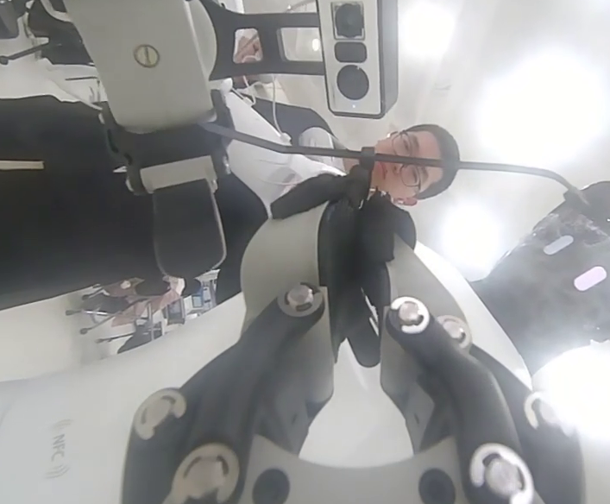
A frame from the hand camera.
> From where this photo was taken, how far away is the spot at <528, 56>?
3.63m.
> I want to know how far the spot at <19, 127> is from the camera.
0.71m.
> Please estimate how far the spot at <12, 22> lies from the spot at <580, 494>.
2.92m.
